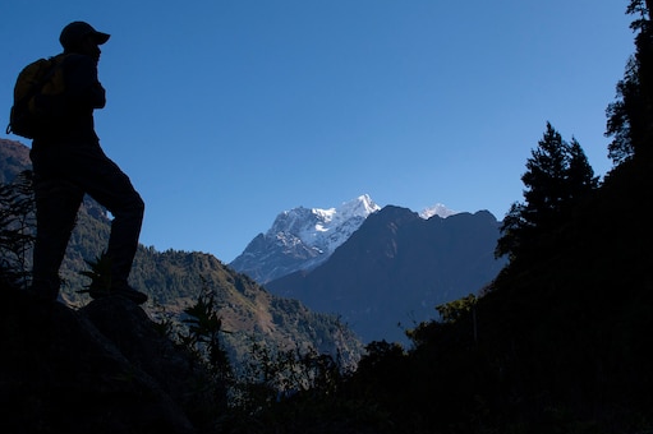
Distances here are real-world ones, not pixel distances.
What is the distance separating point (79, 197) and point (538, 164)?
29343 millimetres

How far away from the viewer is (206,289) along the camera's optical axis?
15.7ft

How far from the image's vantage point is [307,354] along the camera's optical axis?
629 centimetres

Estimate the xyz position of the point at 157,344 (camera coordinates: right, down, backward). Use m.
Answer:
(-1.27, 0.96, -4.71)

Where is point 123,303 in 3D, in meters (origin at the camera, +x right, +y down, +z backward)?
(-1.60, 0.68, -4.89)

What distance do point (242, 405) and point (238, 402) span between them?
53mm

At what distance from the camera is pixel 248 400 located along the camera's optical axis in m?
4.67

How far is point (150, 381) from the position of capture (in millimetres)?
3828

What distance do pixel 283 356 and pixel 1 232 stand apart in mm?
2685

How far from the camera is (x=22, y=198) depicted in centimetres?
533

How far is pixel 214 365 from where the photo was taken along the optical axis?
4.74 meters

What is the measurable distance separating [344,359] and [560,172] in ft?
86.2

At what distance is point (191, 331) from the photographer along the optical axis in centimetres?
457

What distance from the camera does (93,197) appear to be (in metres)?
5.12

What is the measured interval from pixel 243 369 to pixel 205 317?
1.47 metres

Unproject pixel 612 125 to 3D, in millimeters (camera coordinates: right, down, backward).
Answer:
(23999, -7654, -50232)

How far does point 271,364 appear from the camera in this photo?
220 inches
